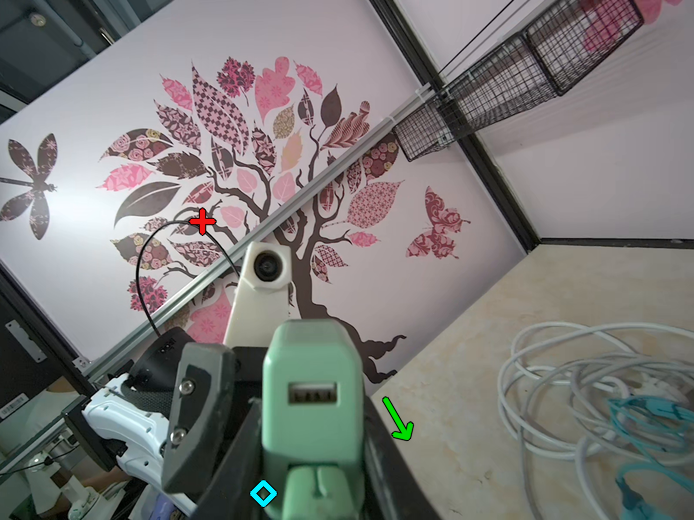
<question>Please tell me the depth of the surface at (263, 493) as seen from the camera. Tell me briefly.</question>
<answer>Depth: 7.3 centimetres.</answer>
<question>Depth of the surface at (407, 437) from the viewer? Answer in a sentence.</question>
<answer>The depth is 54.4 centimetres.</answer>
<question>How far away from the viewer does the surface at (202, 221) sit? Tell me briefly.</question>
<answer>Approximately 63.8 centimetres.</answer>
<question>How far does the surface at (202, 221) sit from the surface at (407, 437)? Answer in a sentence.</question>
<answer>The distance is about 58.6 centimetres.</answer>
